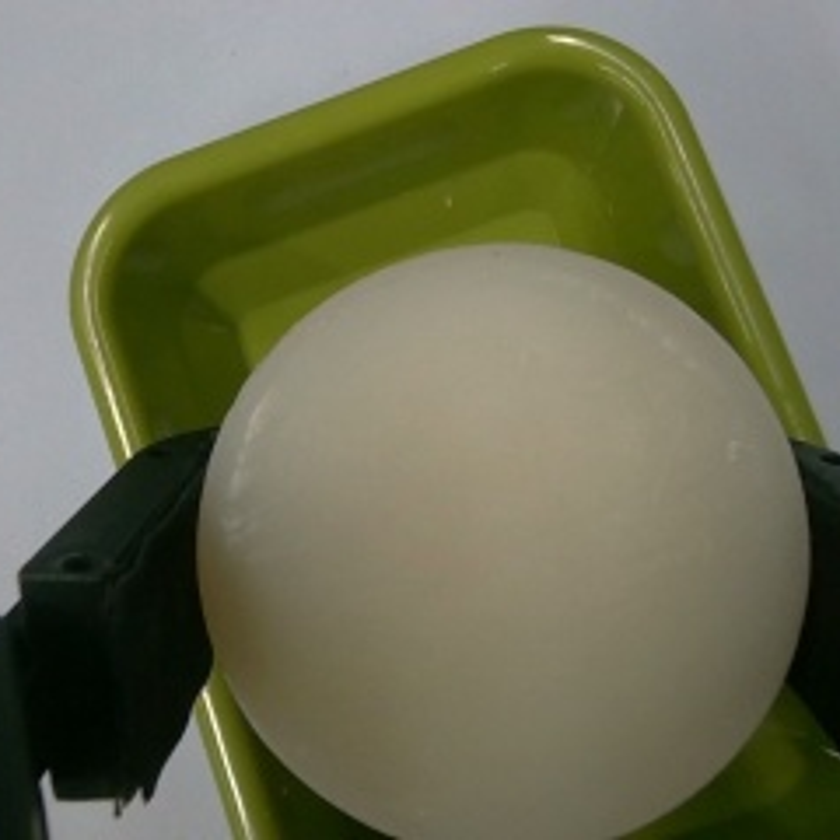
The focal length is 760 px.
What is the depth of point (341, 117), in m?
0.108
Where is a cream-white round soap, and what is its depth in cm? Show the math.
Pixel: (505, 516)
Opposite edges: (201, 542), (806, 542)
Size in the image = 806 - 201 = 605 px
True size ≈ 6.1 cm
Depth = focal length · true size / size in the image = 760 · 6.1 / 605 = 7.7 cm
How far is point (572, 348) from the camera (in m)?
0.073
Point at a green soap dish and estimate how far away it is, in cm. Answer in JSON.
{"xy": [526, 141], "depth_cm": 12.3}
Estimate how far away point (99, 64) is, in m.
0.152
